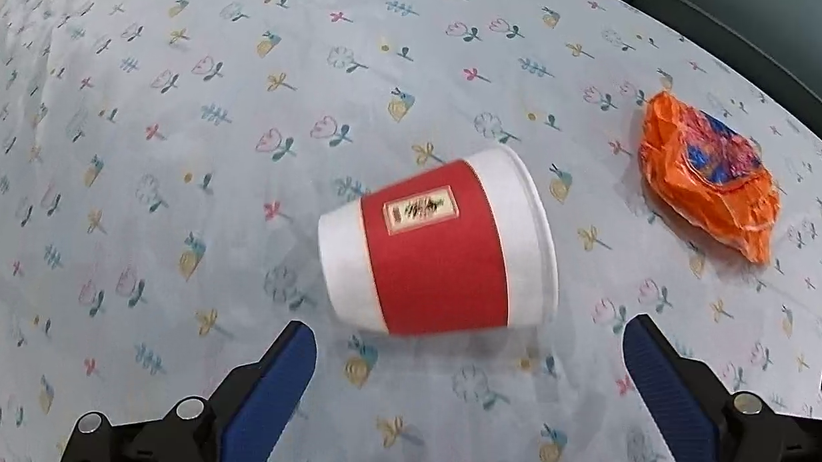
Prompt: Let's figure out how wide the red sleeve is.
Response: 5 cm

Prompt: Give the 3D distance separating the crumpled orange wrapper at pixel (708,179) and the flowered tablecloth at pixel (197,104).
Response: 31 cm

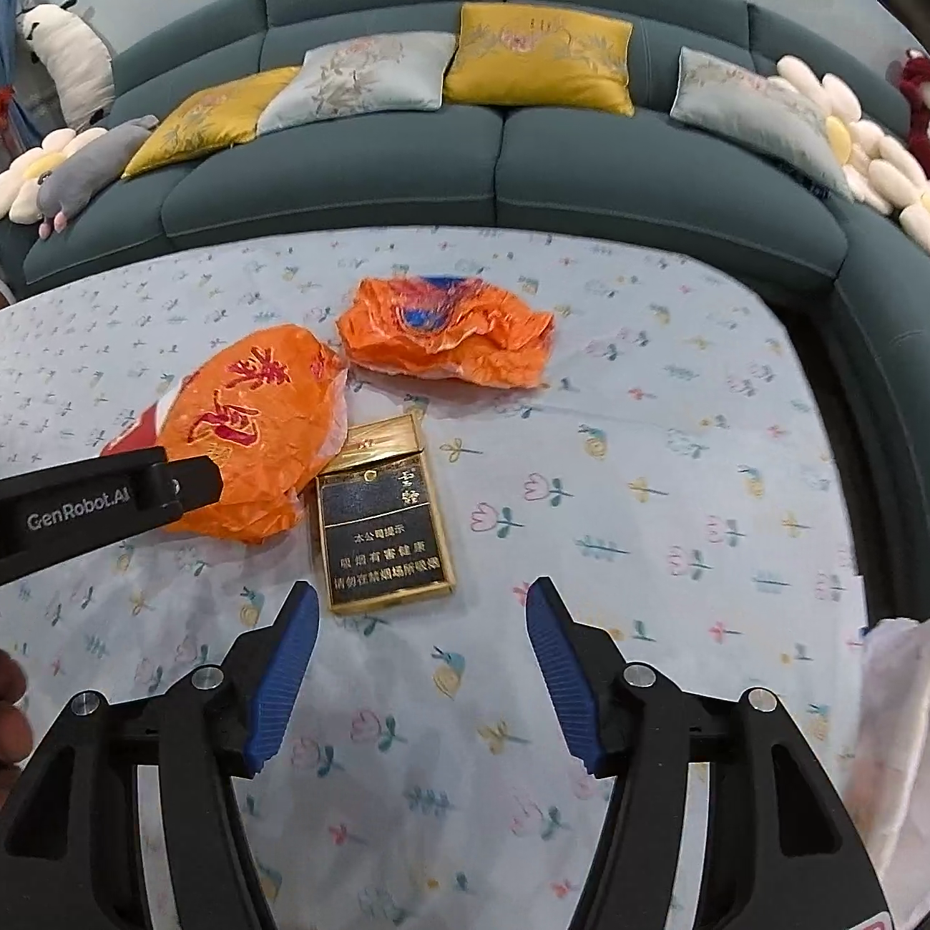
Prompt: Let's figure out how wide the pack is.
Response: 6 cm

Prompt: Give the 3D distance separating the dark green sofa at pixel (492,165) and the pack at pixel (385,530).
Response: 67 cm

